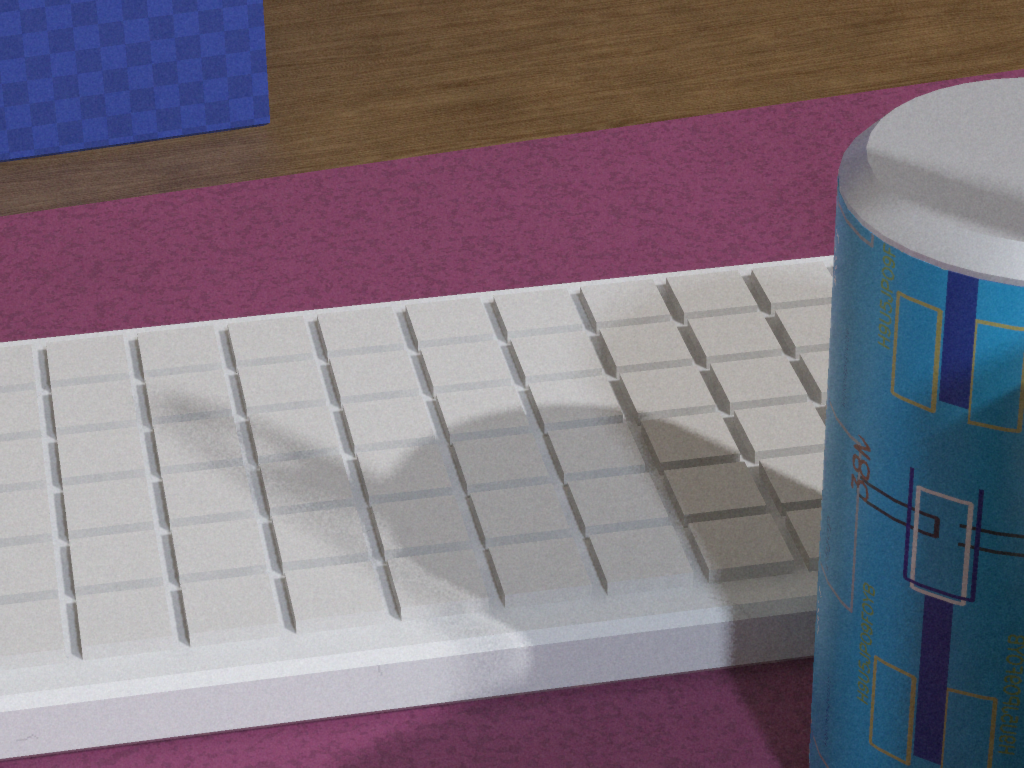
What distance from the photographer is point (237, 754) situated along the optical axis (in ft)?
1.69

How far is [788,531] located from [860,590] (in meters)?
0.09

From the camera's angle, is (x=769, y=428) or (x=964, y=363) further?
(x=769, y=428)

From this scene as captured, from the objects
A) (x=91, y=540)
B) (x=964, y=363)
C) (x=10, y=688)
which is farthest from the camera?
(x=91, y=540)

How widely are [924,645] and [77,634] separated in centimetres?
15.8

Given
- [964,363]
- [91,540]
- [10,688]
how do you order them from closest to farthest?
1. [964,363]
2. [10,688]
3. [91,540]

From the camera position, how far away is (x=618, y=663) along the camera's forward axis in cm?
52.6

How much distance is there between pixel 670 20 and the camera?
273.4 centimetres

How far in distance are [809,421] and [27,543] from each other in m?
0.15

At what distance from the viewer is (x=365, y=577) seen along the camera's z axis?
1.741 feet

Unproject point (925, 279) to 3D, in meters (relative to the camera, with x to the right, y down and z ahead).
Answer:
(0.060, -0.015, 0.422)

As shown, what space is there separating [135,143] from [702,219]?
187.4 cm

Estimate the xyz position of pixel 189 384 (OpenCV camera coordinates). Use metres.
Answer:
(-0.066, 0.000, 0.592)

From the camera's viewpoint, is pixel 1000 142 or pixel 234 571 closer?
pixel 1000 142

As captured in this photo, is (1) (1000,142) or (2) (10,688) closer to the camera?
(1) (1000,142)

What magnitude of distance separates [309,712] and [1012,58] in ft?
7.27

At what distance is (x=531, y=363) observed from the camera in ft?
1.96

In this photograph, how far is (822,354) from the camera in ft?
1.97

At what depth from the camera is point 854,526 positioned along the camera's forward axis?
45.5 centimetres

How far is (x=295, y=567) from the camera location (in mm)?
536

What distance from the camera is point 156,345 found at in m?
0.61

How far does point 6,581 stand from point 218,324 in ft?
0.34

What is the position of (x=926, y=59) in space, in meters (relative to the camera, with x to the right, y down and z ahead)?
(0.377, -0.295, 2.651)
